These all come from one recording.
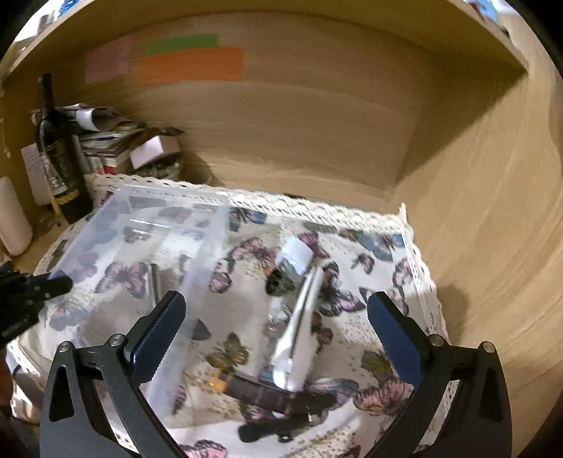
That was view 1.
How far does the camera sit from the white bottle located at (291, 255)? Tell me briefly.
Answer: 26.0 cm from the camera.
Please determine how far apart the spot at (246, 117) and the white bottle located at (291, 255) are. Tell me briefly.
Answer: Somewhere around 25.0 cm.
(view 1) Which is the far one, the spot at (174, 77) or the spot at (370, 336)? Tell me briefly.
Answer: The spot at (174, 77) is further away.
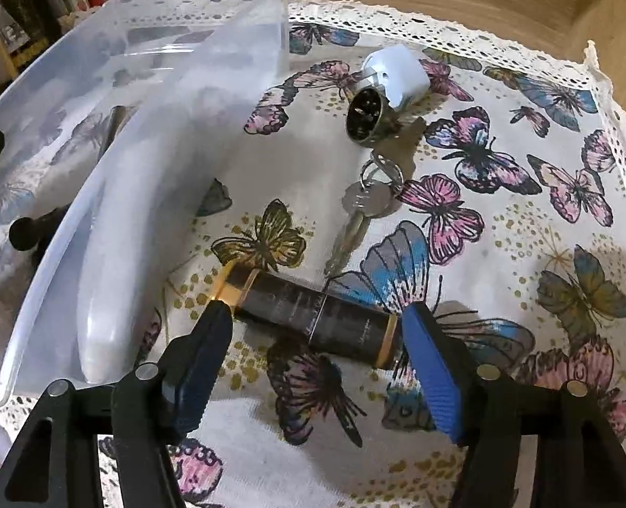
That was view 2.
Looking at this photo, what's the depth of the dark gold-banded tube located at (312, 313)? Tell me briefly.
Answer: Somewhere near 12.7 cm.
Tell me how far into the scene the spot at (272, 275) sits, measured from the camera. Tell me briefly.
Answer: It's 13.8 cm away.
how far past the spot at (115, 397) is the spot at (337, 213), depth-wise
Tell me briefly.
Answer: 9.5 cm more distance.
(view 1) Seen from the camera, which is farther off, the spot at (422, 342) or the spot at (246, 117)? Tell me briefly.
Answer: Probably the spot at (246, 117).
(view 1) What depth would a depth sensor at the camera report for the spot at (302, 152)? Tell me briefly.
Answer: Estimated at 37.3 cm.
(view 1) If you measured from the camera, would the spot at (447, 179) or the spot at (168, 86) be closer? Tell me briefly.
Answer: The spot at (447, 179) is closer to the camera.
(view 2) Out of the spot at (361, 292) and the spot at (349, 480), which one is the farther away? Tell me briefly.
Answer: The spot at (361, 292), I'd say.
